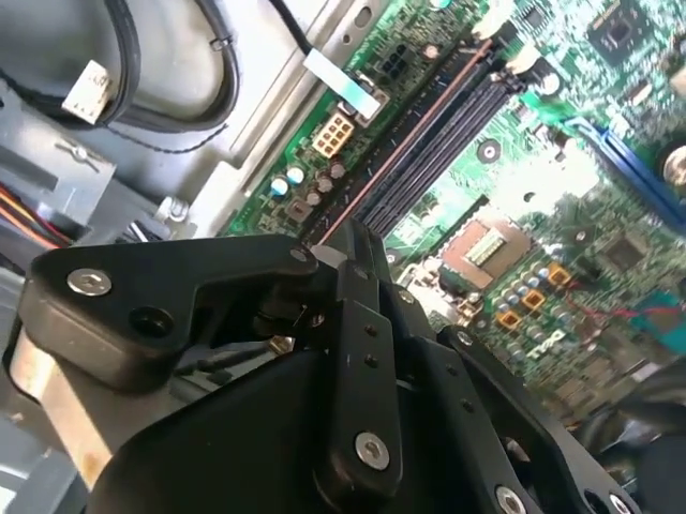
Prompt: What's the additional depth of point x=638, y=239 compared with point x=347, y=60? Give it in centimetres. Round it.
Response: approx. 5 cm

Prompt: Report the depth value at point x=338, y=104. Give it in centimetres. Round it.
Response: approx. 19 cm

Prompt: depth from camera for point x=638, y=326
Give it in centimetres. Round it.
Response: approx. 25 cm

